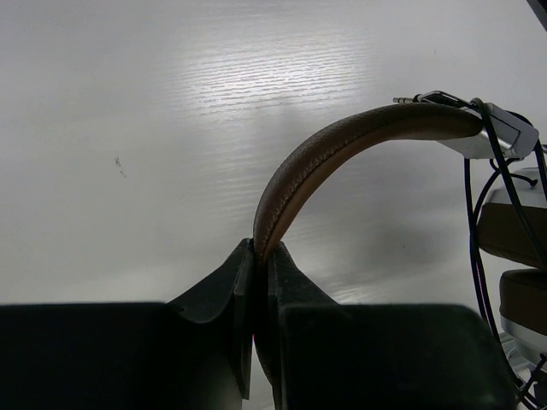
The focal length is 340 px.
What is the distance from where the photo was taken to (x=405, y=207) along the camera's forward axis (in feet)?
0.843

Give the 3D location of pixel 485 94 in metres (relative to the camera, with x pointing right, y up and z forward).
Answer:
(0.170, 0.094, 0.269)

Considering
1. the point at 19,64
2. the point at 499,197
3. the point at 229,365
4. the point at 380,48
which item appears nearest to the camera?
the point at 229,365

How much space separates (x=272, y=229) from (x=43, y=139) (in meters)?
0.169

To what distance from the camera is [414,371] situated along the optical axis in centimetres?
2.8

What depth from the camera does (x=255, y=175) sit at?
23.1cm

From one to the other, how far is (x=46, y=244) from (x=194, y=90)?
0.441 feet

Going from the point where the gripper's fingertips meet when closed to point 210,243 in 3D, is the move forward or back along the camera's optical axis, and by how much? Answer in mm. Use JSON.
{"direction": "forward", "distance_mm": 76}

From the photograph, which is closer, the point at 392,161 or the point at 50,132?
the point at 50,132

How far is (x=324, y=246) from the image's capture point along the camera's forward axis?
0.244 metres

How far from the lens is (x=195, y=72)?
8.65 inches

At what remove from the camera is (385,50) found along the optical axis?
249 millimetres

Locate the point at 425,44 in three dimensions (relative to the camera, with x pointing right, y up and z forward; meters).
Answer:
(0.115, 0.128, 0.256)

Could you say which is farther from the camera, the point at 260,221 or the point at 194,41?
the point at 194,41

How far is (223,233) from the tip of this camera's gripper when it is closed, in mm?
84

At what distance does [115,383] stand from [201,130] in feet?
0.681

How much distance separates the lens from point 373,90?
0.248 metres

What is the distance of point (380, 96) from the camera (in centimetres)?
24.9

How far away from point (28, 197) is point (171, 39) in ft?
0.436

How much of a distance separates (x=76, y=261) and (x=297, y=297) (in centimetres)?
18.2

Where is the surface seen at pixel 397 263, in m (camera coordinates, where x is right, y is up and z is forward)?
(0.093, -0.041, 0.257)

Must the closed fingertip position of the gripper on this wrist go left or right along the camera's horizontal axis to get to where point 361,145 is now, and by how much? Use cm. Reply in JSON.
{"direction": "right", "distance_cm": 3.7}

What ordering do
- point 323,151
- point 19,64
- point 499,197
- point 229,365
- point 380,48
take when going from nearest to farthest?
point 229,365 < point 323,151 < point 499,197 < point 19,64 < point 380,48

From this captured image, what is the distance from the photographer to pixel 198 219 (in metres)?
0.224

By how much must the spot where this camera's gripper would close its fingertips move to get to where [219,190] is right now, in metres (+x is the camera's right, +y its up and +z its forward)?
(-0.032, 0.030, 0.076)

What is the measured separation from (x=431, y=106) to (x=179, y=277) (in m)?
0.177

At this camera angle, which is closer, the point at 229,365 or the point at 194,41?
the point at 229,365
